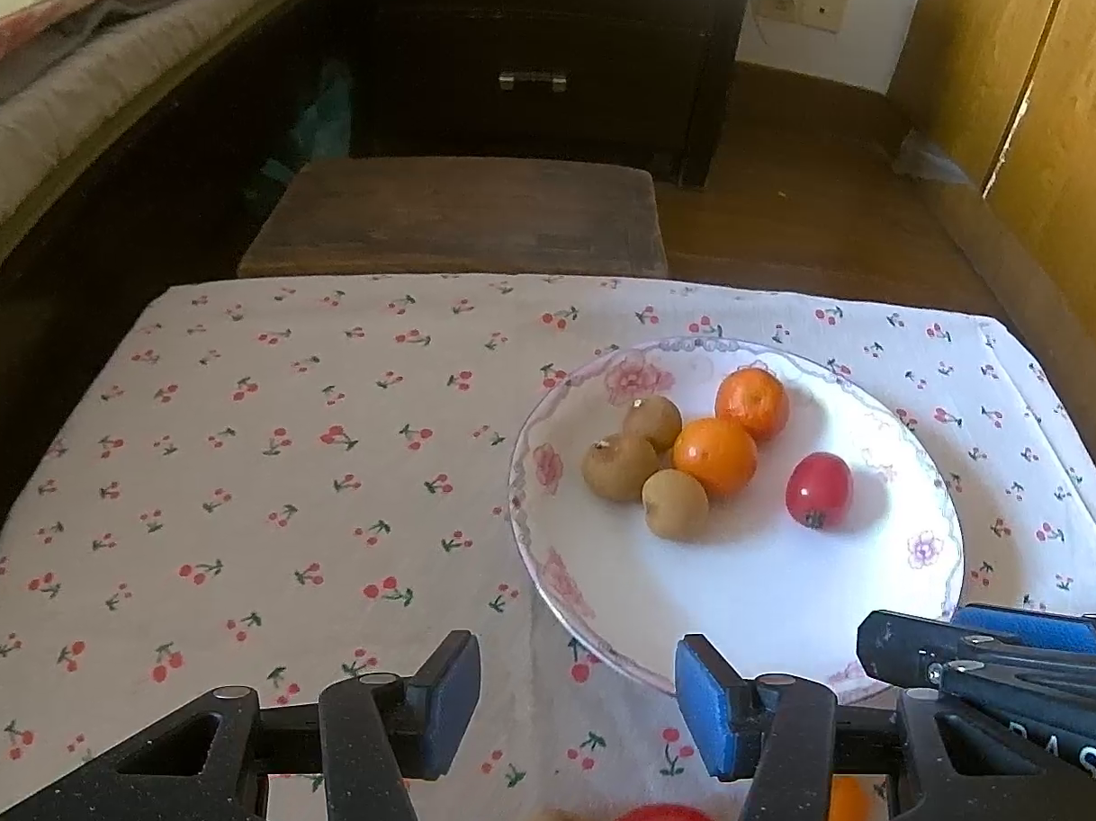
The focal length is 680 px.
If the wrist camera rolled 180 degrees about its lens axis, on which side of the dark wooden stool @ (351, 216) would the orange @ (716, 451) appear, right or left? left
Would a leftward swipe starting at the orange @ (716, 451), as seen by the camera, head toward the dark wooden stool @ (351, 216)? yes
